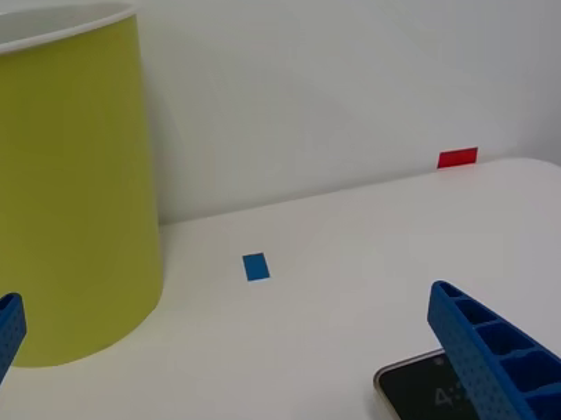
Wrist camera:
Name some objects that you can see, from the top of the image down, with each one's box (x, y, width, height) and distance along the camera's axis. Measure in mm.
red tape piece: [437, 148, 41, 21], 579 mm
blue tape square: [243, 253, 26, 29], 461 mm

